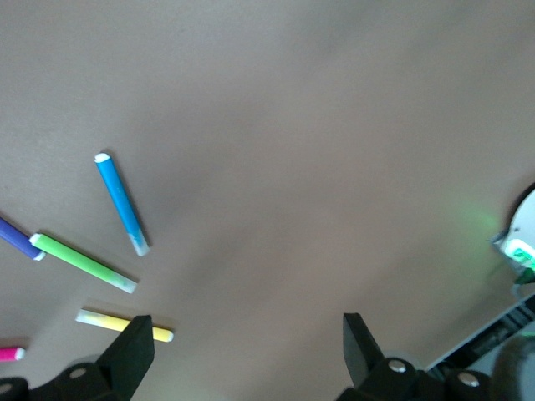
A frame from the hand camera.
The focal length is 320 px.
What is the remaining forward travel for the fingers to reach the blue pen at 10,233, in cm? Roughly is fine. Use a full sentence.
Ignoring sideways offset, the blue pen at 10,233 is ahead of the fingertips along the gripper's axis by 20 centimetres.
For alignment with the blue pen at 10,233, how should the TCP move across and up or down in its own frame, in cm? Roughly is fine. Use a full sentence.
Aiming the tool tip at the blue pen at 10,233 without moving forward requires 28 centimetres left and 0 centimetres up.
How far are the pincers' tips from the blue marker at 103,159, in cm? Roughly is fine. Use a full sentence.
The straight-line distance between the gripper tips and the blue marker at 103,159 is 26 centimetres.
